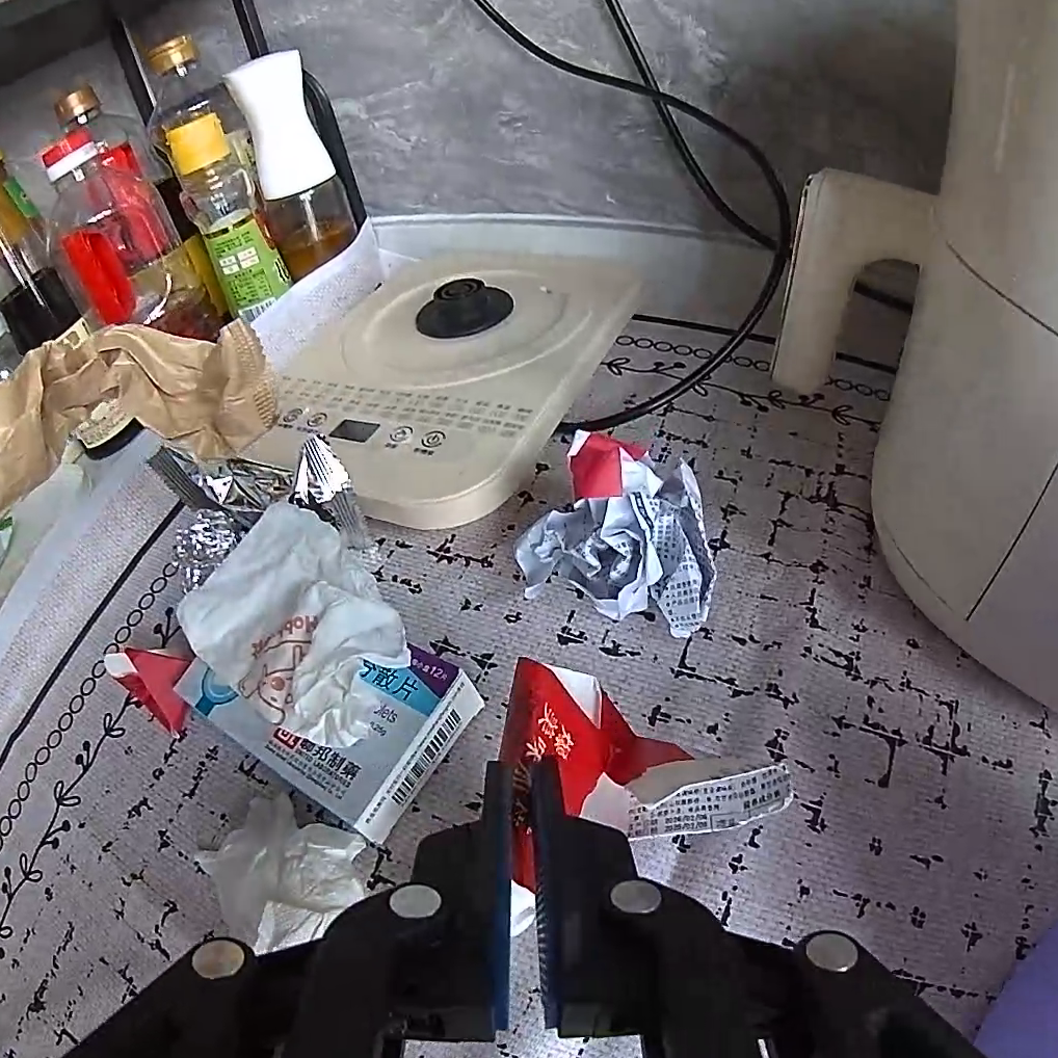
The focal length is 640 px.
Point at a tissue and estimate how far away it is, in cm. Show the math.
Position in the image: (291, 617)
Opposite edges: (245, 699), (367, 569)
Span in pixels = √((367 - 245)² + (699 - 569)²) = 178 px
Physical span ≈ 6.4 cm
Distance = focal length × physical span / span in pixels = 640 × 6.4 / 178 = 23.0 cm
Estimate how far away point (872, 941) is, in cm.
15.6
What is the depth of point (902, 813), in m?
0.18
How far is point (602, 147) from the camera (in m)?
0.30
